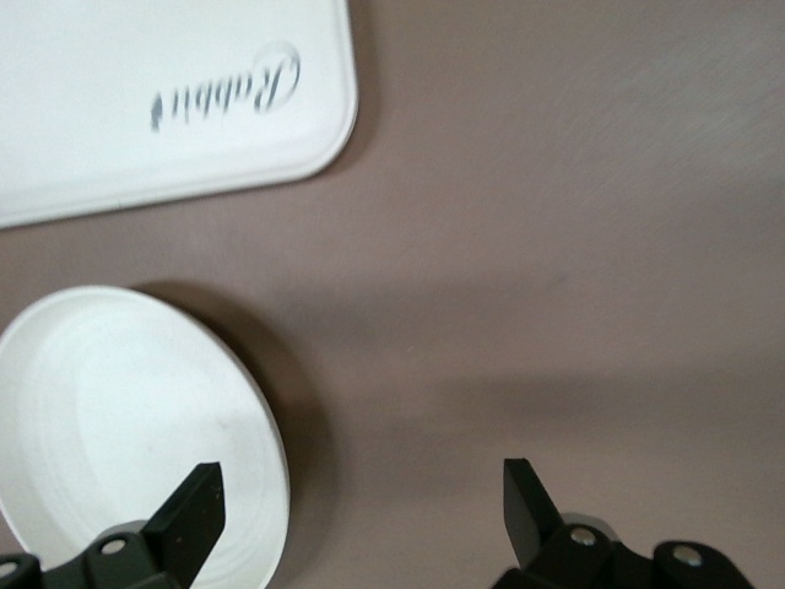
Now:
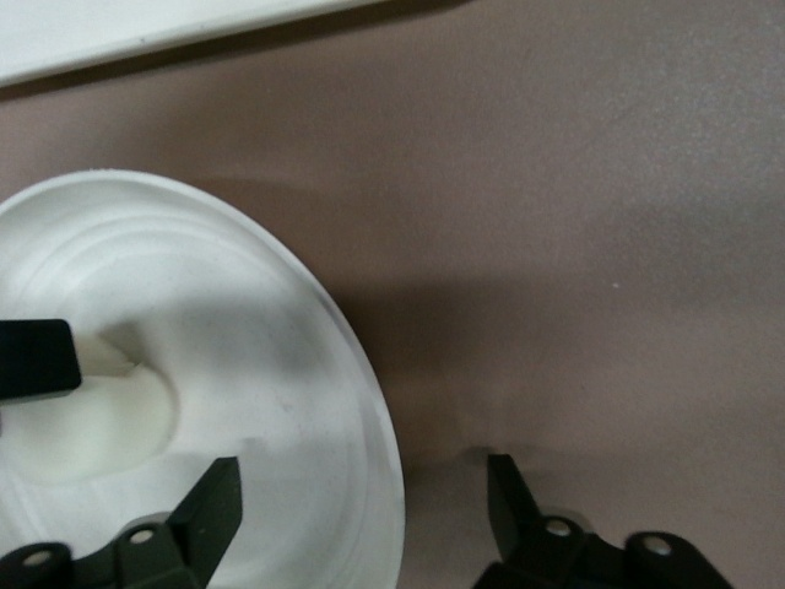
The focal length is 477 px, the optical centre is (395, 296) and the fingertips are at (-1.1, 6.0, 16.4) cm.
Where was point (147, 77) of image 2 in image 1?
[116, 220]
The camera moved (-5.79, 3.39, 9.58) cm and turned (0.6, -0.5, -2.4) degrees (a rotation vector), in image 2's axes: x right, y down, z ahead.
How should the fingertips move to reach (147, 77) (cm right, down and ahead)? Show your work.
In image 1: (116, 220)
Lens distortion: small
Without the rotation = (116, 220) rotated by (-0.6, 0.5, 2.4) degrees = (125, 214)
Shift in y = 214 - 77 = 137 px
Pixels from centre = 214 - 296 = -82 px
Depth = (focal length * move down - pixels from centre * move ahead) / shift = (477 * 3.39 - (-82) * 9.58) / 137 = (1617.03 - (-785.56)) / 137 = 2402.59 / 137 = 17.5 cm
Right of the camera ~ -9.2 cm
Down from the camera ~ -8.2 cm
Offset = (right, down, depth) - fingertips = (-9.2, -8.2, 17.5) - (-1.1, 6.0, 16.4) = (-8.1, -14.2, 1.1) cm
Between the fingers? no
